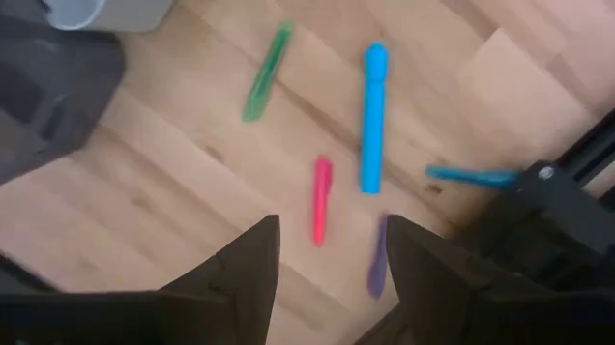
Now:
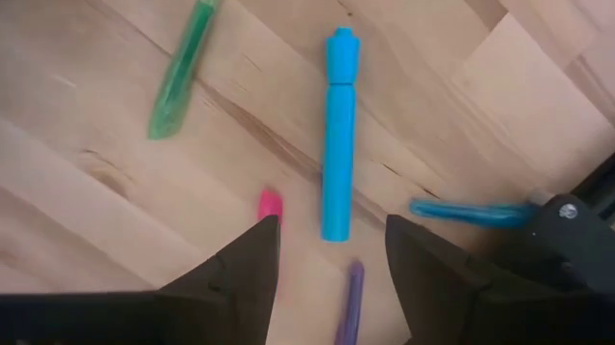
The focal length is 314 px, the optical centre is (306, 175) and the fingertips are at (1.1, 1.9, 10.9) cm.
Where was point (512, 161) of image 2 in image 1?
[505, 137]
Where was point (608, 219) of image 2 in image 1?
[581, 180]
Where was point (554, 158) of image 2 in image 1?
[538, 135]
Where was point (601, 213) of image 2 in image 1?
[576, 175]
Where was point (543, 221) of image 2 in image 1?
[526, 181]
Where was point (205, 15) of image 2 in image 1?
[283, 38]
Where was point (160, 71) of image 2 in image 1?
[252, 76]
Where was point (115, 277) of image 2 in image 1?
[210, 221]
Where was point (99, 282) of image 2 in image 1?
[200, 224]
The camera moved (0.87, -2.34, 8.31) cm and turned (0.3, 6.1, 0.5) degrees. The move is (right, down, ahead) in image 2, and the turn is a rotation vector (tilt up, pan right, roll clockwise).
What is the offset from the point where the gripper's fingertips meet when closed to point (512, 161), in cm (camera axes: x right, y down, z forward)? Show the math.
Match in image 1: (505, 137)
Lens distortion: small
Without the rotation = (505, 137) rotated by (-0.3, -6.1, -0.5) degrees = (461, 139)
Disparity in x = 461 − 512 = -51 px
Pixels from centre = 461 − 306 = 155 px
Depth = (focal length × move right − pixels from centre × move ahead) ÷ disparity = (314 × 0.87 − 155 × 8.31) ÷ (-51) = (273.18 − 1288.05) ÷ (-51) = -1014.87 ÷ (-51) = 19.9 cm
Right of the camera ≈ 13.2 cm
Down from the camera ≈ -0.8 cm
Offset = (right, down, depth) − fingertips = (13.2, -0.8, 19.9) − (1.1, 1.9, 10.9) = (12.1, -2.7, 9.0) cm
Between the fingers? no
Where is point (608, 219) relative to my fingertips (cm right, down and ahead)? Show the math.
Match in image 1: (581, 180)
Lens distortion: small
Without the rotation = (581, 180) rotated by (-0.3, -6.1, -0.5) degrees = (527, 179)
Disparity in x = 527 − 608 = -81 px
Pixels from centre = 527 − 306 = 221 px
Depth = (focal length × move right − pixels from centre × move ahead) ÷ disparity = (314 × 0.87 − 221 × 8.31) ÷ (-81) = (273.18 − 1836.51) ÷ (-81) = -1563.33 ÷ (-81) = 19.3 cm
Right of the camera ≈ 18.8 cm
Down from the camera ≈ 2.8 cm
Offset = (right, down, depth) − fingertips = (18.8, 2.8, 19.3) − (1.1, 1.9, 10.9) = (17.7, 0.9, 8.4) cm
Between the fingers? no
